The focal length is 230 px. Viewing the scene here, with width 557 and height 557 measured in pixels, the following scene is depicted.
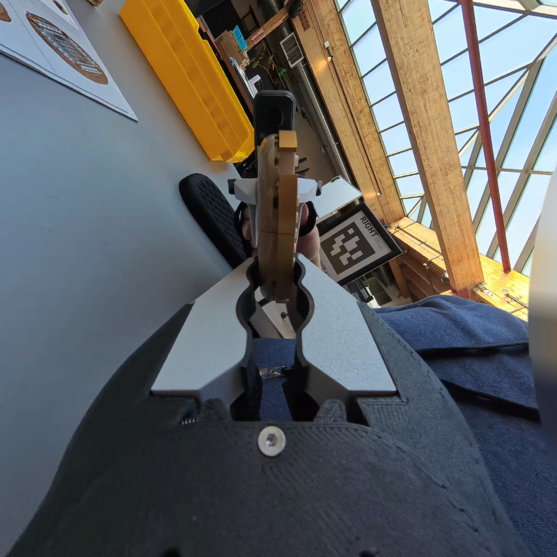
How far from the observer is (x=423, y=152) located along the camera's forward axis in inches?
158.05

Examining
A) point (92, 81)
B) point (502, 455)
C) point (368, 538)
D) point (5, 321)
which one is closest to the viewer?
point (368, 538)

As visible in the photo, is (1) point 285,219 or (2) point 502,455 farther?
(2) point 502,455

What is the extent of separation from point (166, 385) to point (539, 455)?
23.7 centimetres

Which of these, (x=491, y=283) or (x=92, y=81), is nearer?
(x=92, y=81)

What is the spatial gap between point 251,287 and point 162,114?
16.56 inches

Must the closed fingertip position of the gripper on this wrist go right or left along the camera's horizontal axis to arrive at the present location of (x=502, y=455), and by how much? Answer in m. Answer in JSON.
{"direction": "right", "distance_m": 0.150}

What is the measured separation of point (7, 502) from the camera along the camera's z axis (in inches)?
3.27

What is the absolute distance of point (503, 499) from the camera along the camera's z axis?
0.136 m

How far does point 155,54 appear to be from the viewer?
0.425 metres

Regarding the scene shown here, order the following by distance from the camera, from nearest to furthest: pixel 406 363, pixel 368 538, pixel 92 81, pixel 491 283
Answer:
pixel 368 538
pixel 406 363
pixel 92 81
pixel 491 283

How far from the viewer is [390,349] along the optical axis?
7.5 cm

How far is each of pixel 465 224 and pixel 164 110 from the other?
5.733m

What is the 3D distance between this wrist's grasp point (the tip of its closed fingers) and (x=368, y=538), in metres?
0.129

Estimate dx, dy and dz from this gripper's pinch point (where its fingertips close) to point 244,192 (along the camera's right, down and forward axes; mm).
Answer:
(-24, -49, 19)

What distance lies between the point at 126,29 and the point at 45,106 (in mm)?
390

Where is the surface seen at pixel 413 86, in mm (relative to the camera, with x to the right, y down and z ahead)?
(2066, -2947, 3583)

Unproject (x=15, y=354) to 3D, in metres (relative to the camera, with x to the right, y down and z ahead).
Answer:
(-0.114, 0.033, 0.102)

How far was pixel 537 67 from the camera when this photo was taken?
4591 millimetres

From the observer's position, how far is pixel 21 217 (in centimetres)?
12.8

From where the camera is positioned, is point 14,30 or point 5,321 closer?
point 5,321

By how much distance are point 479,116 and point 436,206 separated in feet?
4.710

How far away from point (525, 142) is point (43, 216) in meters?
7.664

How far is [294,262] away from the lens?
123 millimetres

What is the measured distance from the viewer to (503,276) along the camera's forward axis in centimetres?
495.3

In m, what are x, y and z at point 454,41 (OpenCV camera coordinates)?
(3.407, -4.574, 4.518)

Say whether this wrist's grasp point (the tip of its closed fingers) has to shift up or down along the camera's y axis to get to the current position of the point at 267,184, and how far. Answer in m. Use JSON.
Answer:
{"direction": "up", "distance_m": 0.028}
